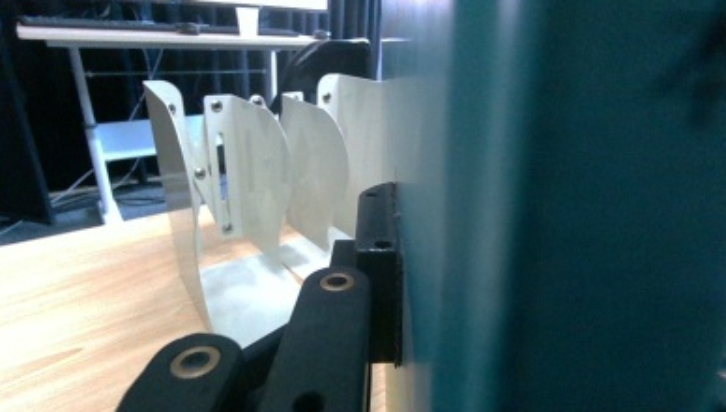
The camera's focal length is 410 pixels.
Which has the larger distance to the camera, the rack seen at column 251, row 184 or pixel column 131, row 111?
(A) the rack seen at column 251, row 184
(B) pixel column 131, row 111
(B)
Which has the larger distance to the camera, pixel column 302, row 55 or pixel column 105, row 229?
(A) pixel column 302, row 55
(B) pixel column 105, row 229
(A)
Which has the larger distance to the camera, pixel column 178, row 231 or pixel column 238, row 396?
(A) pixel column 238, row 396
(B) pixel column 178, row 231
(B)
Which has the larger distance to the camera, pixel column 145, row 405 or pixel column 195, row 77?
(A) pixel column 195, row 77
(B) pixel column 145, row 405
(A)
